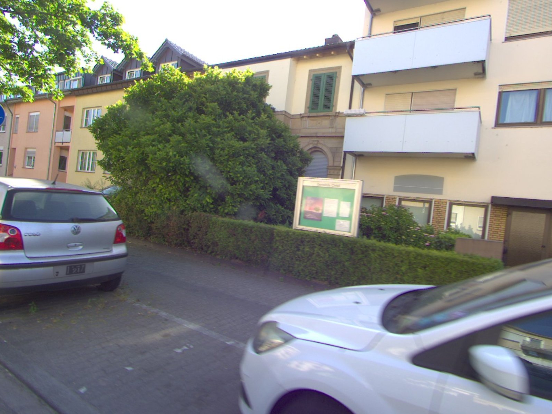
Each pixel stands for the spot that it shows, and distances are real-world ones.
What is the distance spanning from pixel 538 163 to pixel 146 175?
1143 cm

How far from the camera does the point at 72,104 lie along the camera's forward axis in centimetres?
2669

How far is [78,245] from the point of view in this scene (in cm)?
414

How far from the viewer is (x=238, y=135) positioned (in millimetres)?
8663

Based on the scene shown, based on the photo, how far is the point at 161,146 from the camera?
25.7 ft

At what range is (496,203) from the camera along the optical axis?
10108 mm

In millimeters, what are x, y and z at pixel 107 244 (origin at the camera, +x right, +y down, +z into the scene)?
(-2181, 471, 4460)

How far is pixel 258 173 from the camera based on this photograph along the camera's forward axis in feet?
29.7

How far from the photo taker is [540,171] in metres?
10.3

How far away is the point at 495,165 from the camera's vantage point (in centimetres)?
1096

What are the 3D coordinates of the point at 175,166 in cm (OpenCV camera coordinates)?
(-221, -85, 761)

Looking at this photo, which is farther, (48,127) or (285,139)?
(48,127)

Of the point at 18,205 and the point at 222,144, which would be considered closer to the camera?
the point at 18,205

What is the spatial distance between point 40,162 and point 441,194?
30.5 meters

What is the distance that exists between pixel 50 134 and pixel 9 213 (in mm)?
29288

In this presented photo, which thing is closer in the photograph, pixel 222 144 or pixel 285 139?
pixel 222 144

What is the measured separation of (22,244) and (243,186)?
5.11 m

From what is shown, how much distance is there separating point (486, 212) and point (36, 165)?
32.5 m

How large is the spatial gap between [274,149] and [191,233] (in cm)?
314

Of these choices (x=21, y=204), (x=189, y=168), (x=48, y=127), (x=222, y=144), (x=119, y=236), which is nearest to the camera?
(x=21, y=204)

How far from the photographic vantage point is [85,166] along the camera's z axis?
87.8 ft

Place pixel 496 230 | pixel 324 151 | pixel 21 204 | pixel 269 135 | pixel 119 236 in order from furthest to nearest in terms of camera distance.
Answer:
1. pixel 324 151
2. pixel 496 230
3. pixel 269 135
4. pixel 119 236
5. pixel 21 204

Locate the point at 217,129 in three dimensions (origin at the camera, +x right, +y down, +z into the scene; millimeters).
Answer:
(-1458, -1868, 8615)
